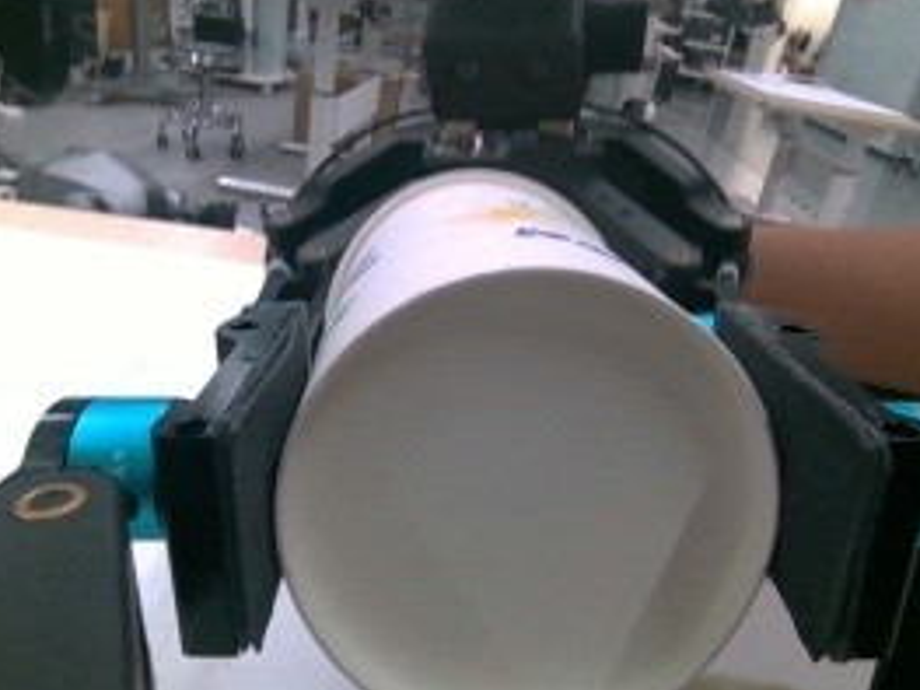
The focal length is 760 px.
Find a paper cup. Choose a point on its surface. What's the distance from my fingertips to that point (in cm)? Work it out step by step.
Where the fingertips would meet: at (505, 403), depth: about 11.4 cm
Paper cup: at (526, 495), depth: about 8.4 cm
Ahead = object depth - fingertip depth = 8.4 - 11.4 = -3.0 cm
Right of the fingertips: about 0.0 cm
Down from the fingertips: about 0.8 cm
Distance = sqrt(ahead^2 + right^2 + down^2) = sqrt((-3.0)^2 + 0.0^2 + 0.8^2) = 3.1 cm
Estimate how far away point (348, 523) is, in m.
0.08
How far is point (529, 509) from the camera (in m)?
0.08
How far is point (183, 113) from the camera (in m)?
3.65
